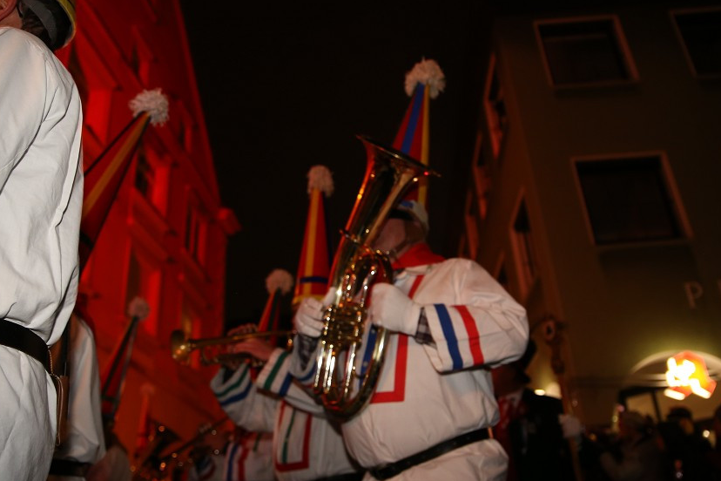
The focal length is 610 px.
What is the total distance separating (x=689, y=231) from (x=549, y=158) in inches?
105

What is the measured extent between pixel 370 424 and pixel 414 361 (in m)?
0.34

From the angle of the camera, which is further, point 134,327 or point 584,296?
point 584,296

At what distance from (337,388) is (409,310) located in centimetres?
55

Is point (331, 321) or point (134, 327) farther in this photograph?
point (134, 327)

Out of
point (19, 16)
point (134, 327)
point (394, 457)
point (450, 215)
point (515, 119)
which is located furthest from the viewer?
point (450, 215)

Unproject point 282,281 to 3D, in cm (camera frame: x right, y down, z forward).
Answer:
(-80, 43, 623)

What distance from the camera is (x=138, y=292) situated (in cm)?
1322

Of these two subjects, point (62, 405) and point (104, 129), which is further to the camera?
point (104, 129)

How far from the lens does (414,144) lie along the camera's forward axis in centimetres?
437

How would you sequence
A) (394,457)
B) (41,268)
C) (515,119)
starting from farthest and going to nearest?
(515,119), (394,457), (41,268)

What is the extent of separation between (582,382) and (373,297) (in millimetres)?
7853

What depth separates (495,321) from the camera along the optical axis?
262 cm

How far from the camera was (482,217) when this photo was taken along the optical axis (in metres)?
17.5

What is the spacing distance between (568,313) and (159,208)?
32.2ft

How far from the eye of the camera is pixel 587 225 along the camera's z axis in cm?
1095

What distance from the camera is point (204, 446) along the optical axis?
22.0 feet

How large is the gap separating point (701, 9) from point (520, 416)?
12316 millimetres

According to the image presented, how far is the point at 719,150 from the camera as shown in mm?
11475

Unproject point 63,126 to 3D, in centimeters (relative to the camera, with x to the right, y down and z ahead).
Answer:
(-80, -31, 161)

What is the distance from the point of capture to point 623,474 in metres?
6.13

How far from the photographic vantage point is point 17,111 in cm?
142

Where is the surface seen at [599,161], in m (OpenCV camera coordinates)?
(4.45, -1.47, 11.59)
